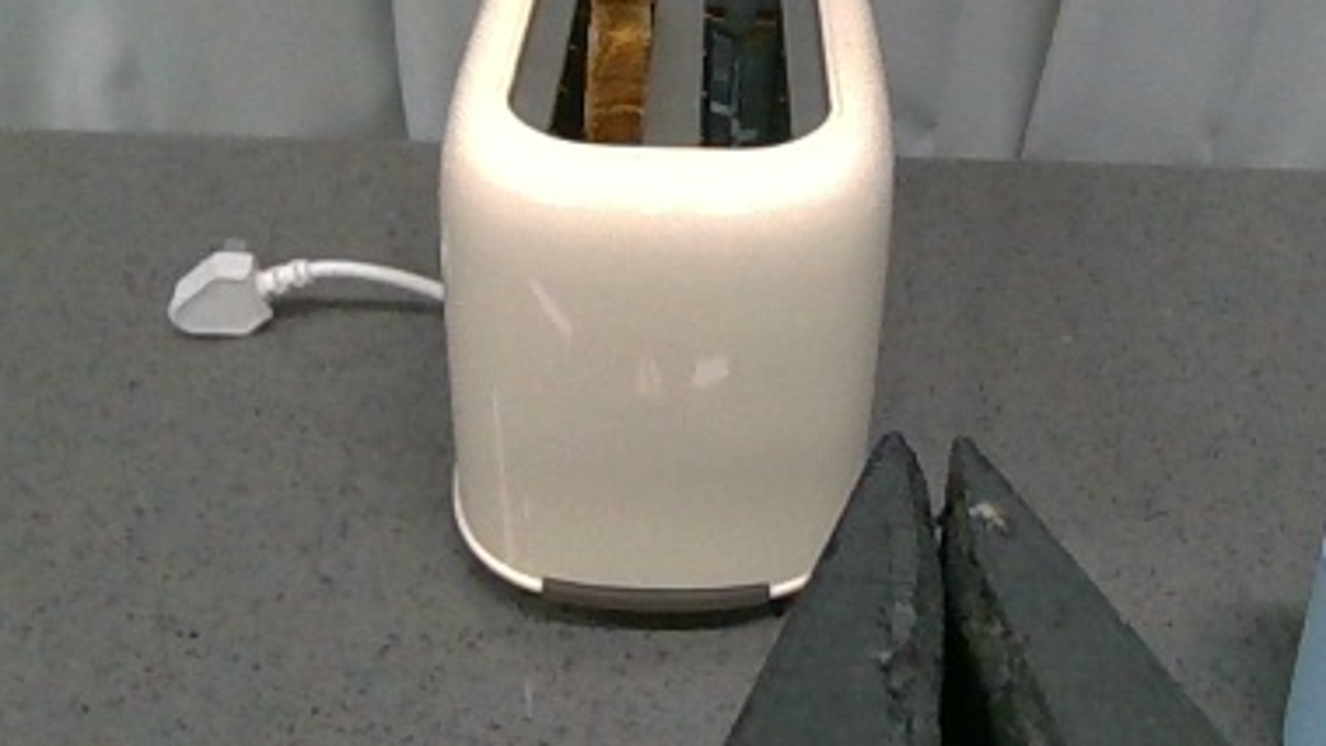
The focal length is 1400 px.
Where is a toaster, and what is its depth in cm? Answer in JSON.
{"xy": [659, 299], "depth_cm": 36.9}
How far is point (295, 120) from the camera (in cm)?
68.7
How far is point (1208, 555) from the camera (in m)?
0.484
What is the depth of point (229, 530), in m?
0.467
